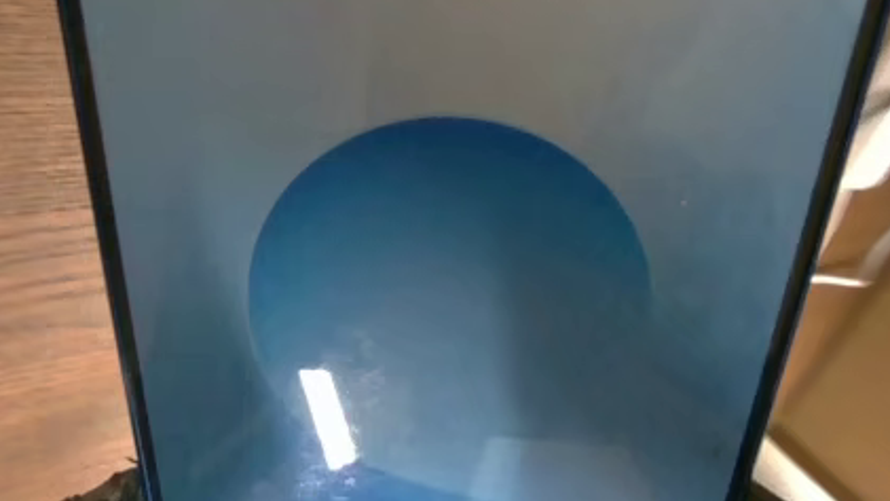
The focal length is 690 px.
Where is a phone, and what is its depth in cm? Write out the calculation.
Pixel: (468, 108)
Endpoints: (104, 268), (810, 268)
Span in pixels = 810 - 104 = 706 px
Physical span ≈ 7.9 cm
Distance from the camera = focal length × physical span / span in pixels = 690 × 7.9 / 706 = 7.7 cm
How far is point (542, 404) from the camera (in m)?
0.084
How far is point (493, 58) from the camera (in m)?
0.069
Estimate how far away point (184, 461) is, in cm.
8.4
